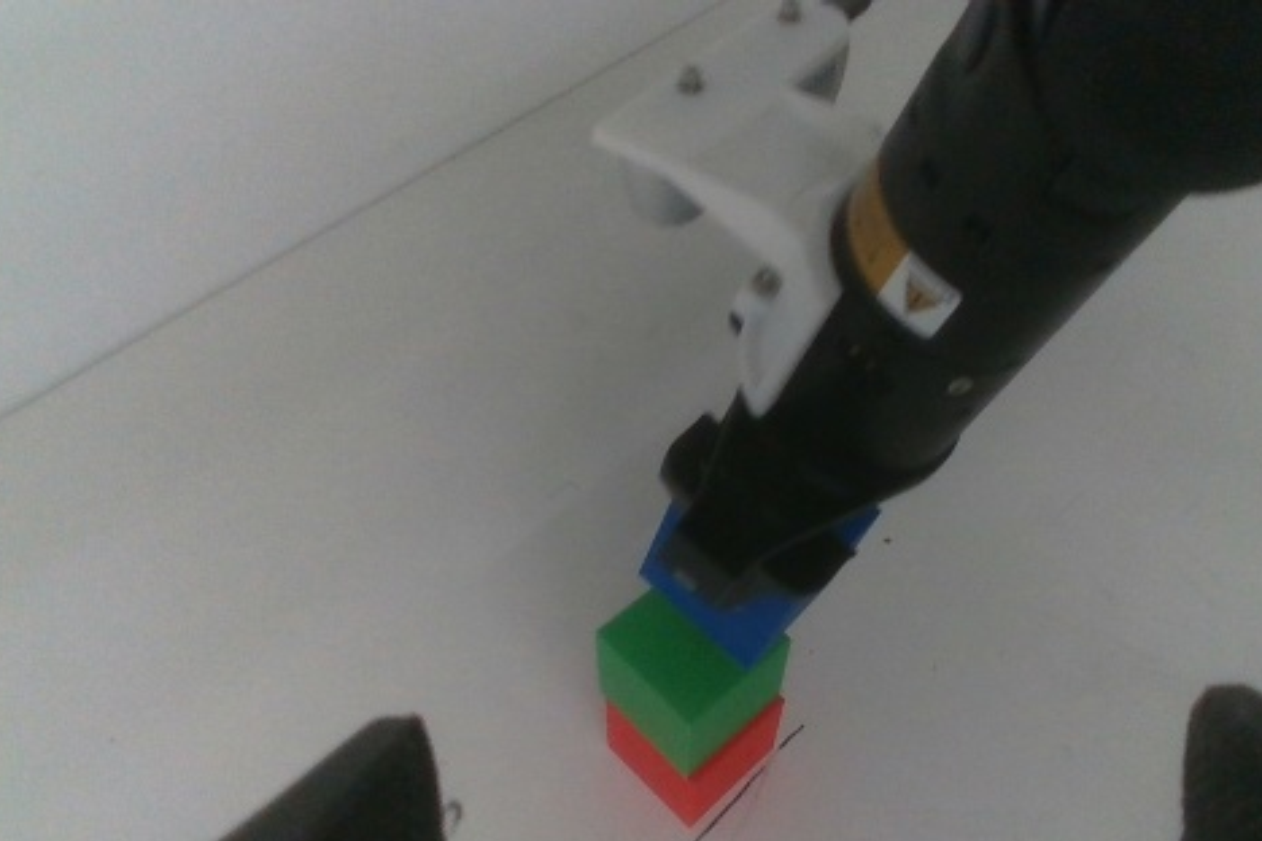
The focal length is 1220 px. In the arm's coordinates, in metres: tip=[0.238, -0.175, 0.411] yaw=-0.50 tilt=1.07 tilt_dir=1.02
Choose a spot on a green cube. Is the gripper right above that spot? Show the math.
Green cube: pixel (675, 683)
Going straight down, the gripper lands: below the picture
Error right in the picture ≈ -0.025 m
Error up in the picture ≈ 0.160 m
Picture right, in the arm's axes = (cos(yaw), sin(yaw)) = (cos(-0.50), sin(-0.50)) = (0.878, -0.479)
Picture up, in the arm's axes = (-sin(yaw), cos(yaw)) = (0.479, 0.878)
Move = error right · picture right + error up · picture up = -0.025 · (0.878, -0.479) + 0.160 · (0.479, 0.878) = (0.055, 0.152) m
New position = tip + move = (0.238, -0.175) + (0.055, 0.152) = (0.293, -0.023) m
Length of the move = √(0.055² + 0.152²) = 0.162 m
Lined up (within 0.02 m)? 0.162 ≥ 0.02, so no
